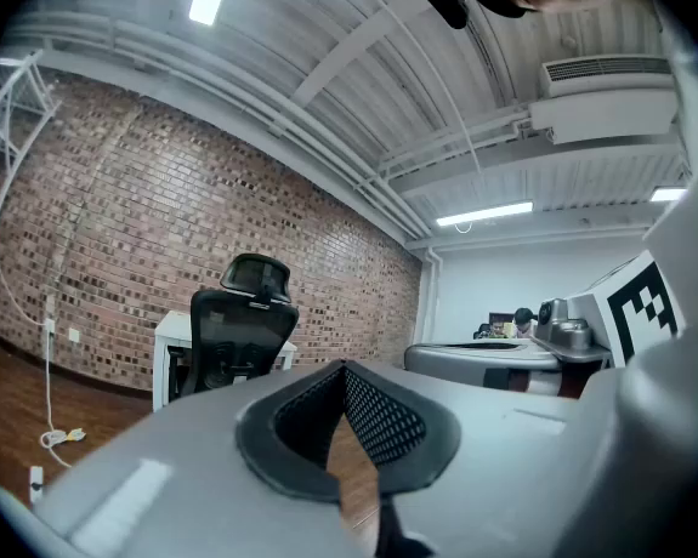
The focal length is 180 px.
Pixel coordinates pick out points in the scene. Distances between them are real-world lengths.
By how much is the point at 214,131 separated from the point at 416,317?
160.73 inches

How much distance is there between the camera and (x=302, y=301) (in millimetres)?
1786

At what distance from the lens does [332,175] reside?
6.649 ft

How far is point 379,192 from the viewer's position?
207.9cm

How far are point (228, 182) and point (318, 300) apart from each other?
1.412 meters

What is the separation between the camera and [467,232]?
262.6 centimetres

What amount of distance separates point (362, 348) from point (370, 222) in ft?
5.808

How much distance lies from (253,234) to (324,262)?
805 millimetres

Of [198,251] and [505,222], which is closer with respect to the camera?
[198,251]

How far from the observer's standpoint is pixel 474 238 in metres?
2.534

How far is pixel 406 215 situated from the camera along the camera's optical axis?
253.2 cm

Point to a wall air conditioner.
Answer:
(599, 78)

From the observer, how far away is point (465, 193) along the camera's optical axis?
2262mm

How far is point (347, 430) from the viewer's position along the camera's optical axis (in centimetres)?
133.0

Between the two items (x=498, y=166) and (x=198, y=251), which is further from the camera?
(x=498, y=166)

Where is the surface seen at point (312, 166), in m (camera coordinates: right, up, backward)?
(-0.407, 1.268, -1.839)

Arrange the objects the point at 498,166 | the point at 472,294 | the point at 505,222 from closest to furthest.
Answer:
the point at 498,166 < the point at 505,222 < the point at 472,294

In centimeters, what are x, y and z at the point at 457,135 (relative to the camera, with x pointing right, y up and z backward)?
(98.7, 129.4, -125.3)
